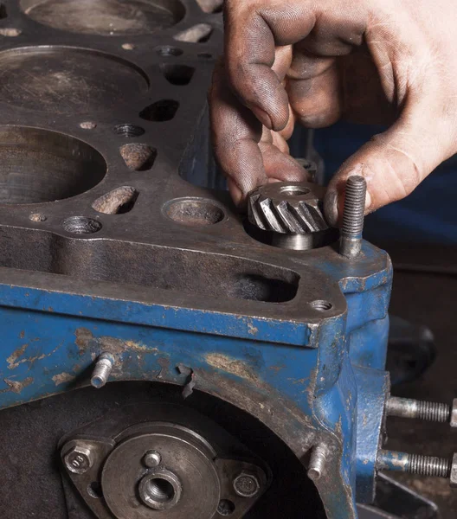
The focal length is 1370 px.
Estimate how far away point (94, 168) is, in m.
0.782
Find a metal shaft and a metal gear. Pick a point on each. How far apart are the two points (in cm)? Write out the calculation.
Metal shaft: at (353, 217), depth ≈ 65.5 cm
Metal gear: at (287, 208), depth ≈ 67.2 cm
Gap in the image plane ≈ 3.1 cm
Depth gap = 67.2 - 65.5 = 1.7 cm
Distance = √(gap in the image plane² + depth gap²) = √(3.1² + 1.7²) = 3.5 cm
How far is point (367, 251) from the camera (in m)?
0.676
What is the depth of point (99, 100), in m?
0.855
